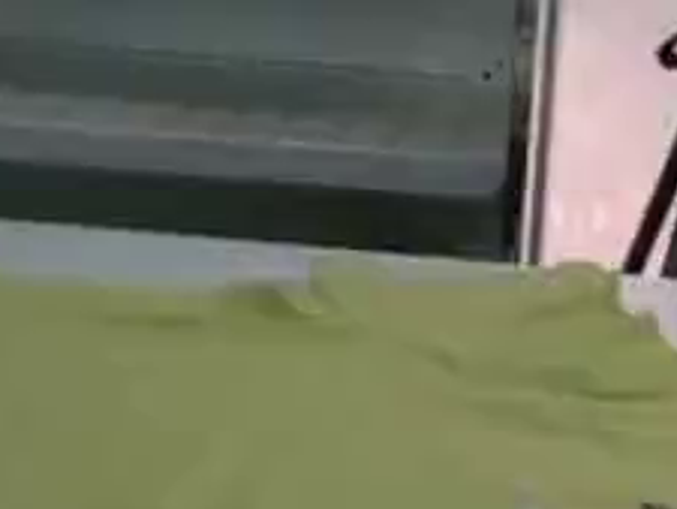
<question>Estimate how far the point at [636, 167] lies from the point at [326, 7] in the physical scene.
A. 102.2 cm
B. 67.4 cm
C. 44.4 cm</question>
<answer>C.</answer>
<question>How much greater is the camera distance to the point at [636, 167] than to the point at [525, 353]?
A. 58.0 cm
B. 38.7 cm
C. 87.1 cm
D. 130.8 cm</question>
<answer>C.</answer>
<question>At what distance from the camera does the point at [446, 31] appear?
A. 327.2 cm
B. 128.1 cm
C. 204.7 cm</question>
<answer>B.</answer>
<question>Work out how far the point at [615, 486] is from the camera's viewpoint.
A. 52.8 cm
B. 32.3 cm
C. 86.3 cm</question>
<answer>B.</answer>
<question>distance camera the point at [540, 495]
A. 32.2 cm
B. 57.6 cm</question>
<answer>A.</answer>
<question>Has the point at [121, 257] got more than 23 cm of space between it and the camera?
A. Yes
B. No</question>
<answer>A.</answer>
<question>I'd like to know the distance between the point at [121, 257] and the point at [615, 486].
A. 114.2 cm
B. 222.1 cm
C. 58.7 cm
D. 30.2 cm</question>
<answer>D.</answer>
